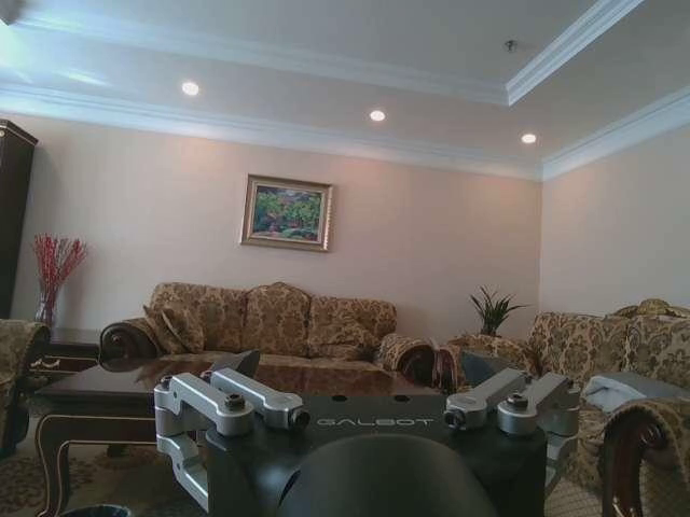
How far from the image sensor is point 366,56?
2.950m

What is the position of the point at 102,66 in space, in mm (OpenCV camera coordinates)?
(-1773, -1464, 3127)

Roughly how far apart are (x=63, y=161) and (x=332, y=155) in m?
2.340

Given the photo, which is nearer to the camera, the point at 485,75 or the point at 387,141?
the point at 485,75

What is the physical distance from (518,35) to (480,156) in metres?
1.699

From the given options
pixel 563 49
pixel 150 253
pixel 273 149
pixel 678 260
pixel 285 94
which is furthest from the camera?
pixel 273 149

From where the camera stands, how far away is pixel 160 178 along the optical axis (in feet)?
12.160

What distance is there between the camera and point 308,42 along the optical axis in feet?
9.323

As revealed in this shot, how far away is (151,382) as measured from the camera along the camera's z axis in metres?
1.718

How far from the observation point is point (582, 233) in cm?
372.1

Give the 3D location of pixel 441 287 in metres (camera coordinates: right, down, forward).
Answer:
(0.973, 0.245, 4.048)

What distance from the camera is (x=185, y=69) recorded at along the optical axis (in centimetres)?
308.5

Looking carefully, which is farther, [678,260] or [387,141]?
[387,141]

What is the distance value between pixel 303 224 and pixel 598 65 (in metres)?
2.497

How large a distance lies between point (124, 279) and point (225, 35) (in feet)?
7.013

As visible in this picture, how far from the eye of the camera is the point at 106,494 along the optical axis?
1.813 m

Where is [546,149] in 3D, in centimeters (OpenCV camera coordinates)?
(198.4, -108.4, 403.7)

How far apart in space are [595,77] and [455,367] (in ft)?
6.958

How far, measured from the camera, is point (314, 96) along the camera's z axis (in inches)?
131.68

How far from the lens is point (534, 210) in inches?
169.68

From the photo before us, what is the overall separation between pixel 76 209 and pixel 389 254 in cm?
277.7

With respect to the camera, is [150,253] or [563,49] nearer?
[563,49]

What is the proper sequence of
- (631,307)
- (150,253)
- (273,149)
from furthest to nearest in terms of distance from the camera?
(273,149) > (150,253) > (631,307)
